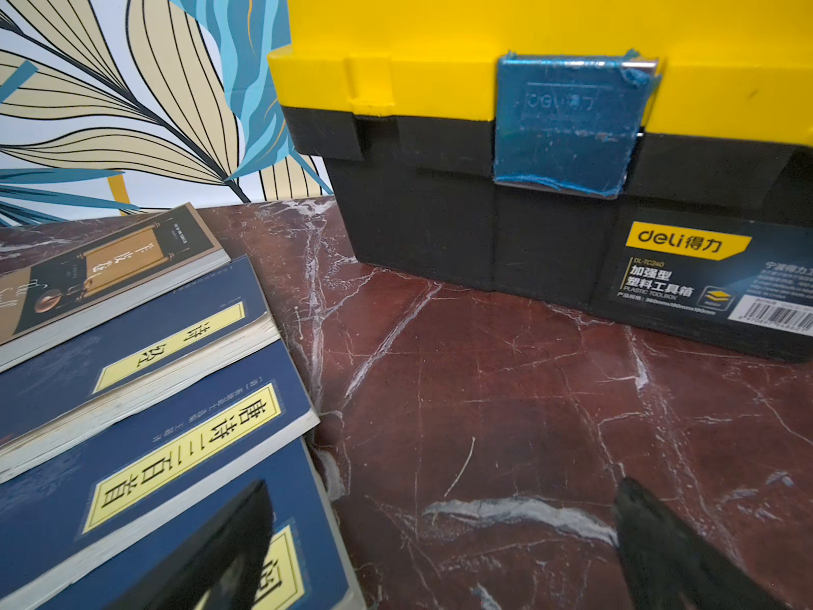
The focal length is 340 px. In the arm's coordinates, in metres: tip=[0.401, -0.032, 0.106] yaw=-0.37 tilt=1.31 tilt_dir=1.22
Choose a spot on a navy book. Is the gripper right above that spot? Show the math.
Navy book: at (53, 522)
Spot straight below the gripper: (453, 580)
Gap right in the image ≈ -0.192 m
Gap up in the image ≈ 0.018 m
Image right, in the arm's axes = (cos(yaw), sin(yaw)) = (cos(-0.37), sin(-0.37)) = (0.932, -0.362)
Image up, in the arm's axes = (-sin(yaw), cos(yaw)) = (0.362, 0.932)
Move = gap right × image right + gap up × image up = -0.192 × (0.932, -0.362) + 0.018 × (0.362, 0.932) = (-0.172, 0.086) m
New position = tip + move = (0.401, -0.032) + (-0.172, 0.086) = (0.229, 0.054) m
Length of the move = √((-0.172)² + 0.086²) = 0.192 m
Lined up (within 0.02 m)? 0.192 ≥ 0.02, so no
